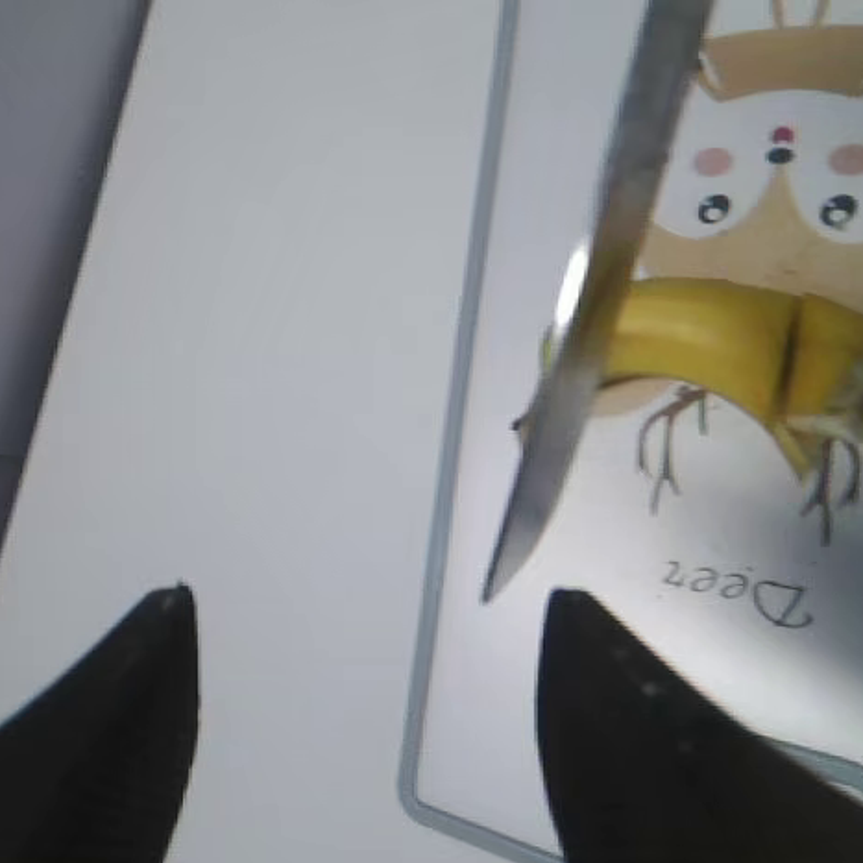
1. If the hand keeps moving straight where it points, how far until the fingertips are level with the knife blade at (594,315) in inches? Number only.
8.1
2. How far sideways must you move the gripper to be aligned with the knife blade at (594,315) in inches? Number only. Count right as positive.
+3.2
